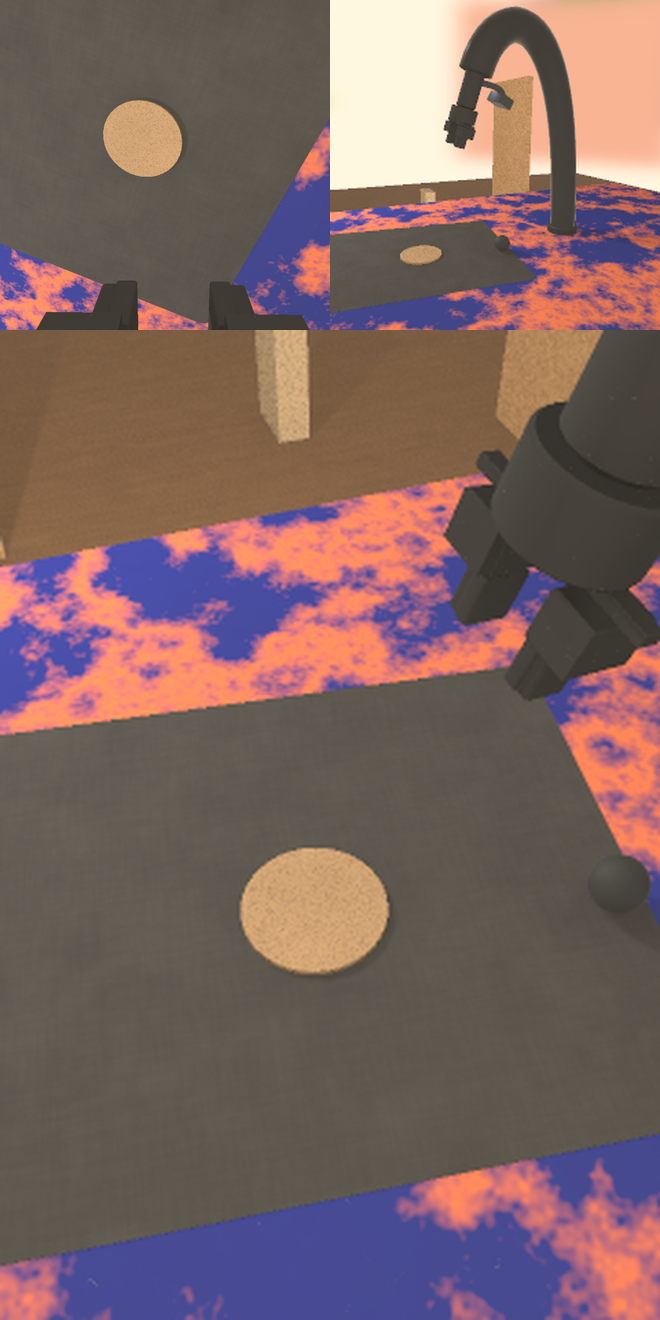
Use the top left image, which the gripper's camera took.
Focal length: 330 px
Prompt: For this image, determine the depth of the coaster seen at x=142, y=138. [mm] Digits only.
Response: 395

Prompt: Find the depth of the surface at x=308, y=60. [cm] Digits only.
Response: 32.5

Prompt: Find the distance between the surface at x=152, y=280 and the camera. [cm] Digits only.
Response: 49.8

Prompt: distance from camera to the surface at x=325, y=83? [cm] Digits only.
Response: 33.0

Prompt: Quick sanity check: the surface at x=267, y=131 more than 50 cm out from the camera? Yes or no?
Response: No.

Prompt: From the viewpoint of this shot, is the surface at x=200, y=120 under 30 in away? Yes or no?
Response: Yes.

